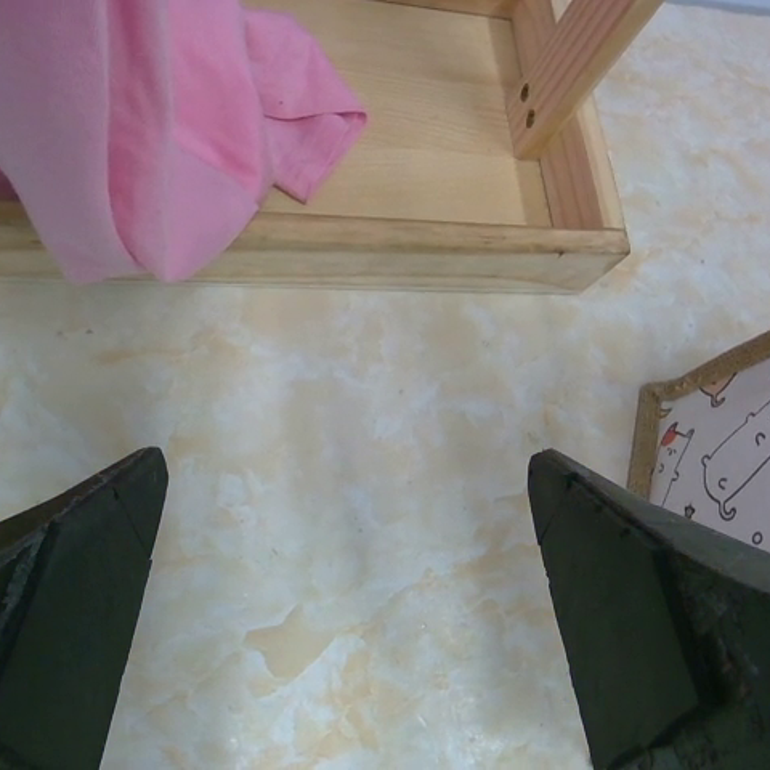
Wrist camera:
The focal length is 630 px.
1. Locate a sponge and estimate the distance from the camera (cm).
I can't find the sponge in this picture.
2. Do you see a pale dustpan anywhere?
No
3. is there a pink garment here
Yes
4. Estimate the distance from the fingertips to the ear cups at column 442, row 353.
No ear cups in view, so I can't say.
